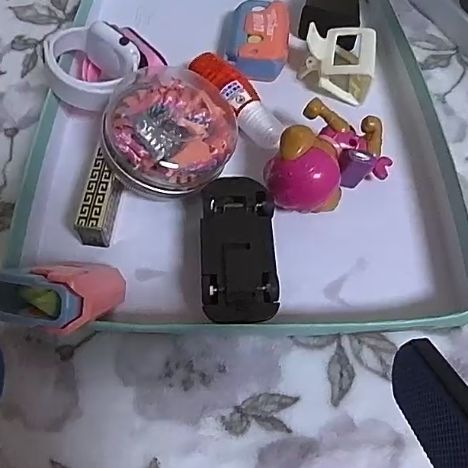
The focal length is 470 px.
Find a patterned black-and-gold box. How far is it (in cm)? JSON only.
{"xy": [99, 206], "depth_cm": 23.0}
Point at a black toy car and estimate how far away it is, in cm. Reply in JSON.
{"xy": [237, 251], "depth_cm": 20.8}
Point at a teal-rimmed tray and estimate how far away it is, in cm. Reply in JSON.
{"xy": [437, 138], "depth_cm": 24.5}
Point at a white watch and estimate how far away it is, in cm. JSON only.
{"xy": [87, 62], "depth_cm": 28.7}
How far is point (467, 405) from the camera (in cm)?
7.2
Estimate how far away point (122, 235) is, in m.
0.244
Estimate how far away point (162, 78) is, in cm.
24.8
